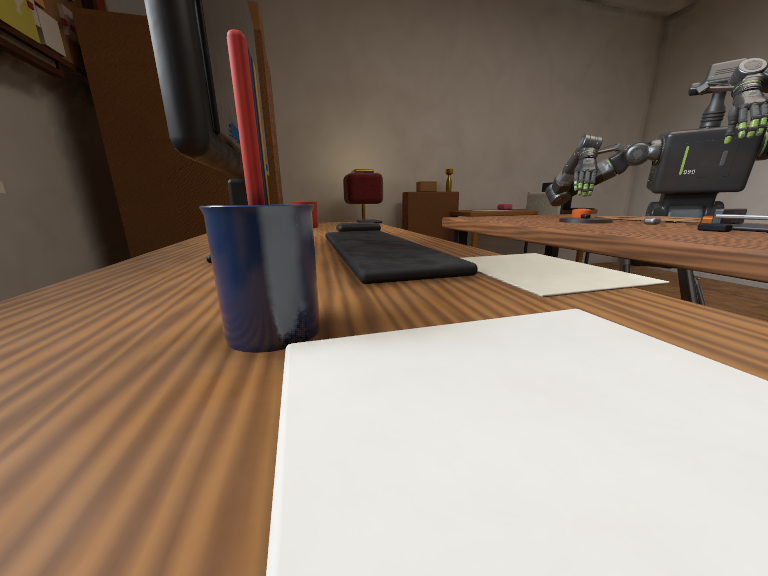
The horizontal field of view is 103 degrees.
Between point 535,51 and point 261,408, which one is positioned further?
point 535,51

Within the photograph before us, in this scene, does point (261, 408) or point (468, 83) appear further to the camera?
point (468, 83)

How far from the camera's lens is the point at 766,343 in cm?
20.9

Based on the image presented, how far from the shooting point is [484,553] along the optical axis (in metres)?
0.08

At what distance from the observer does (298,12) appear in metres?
2.63

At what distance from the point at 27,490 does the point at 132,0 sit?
2.56 m

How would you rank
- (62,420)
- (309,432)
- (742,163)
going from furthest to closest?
(742,163) → (62,420) → (309,432)

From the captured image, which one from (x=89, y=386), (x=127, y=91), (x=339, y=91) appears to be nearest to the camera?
(x=89, y=386)

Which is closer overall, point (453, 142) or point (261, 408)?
point (261, 408)

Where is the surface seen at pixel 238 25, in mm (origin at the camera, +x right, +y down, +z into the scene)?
(-238, -428, 496)

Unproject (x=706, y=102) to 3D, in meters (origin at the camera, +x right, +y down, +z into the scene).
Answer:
(3.468, -1.995, 3.267)

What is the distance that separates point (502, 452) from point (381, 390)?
0.194 feet

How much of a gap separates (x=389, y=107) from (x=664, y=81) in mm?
3404

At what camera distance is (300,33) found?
267.0 cm

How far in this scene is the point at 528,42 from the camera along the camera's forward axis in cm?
320.7

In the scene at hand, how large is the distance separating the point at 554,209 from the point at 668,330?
2944 mm

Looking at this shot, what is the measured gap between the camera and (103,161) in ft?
6.89

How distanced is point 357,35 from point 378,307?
342.5 cm

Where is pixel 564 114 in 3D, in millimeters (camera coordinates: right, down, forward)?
(2097, -2015, 3530)

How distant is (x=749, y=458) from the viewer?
0.11 meters

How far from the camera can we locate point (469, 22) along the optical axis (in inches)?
118.33

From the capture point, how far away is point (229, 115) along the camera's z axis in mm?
361

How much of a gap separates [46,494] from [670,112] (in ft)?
17.64
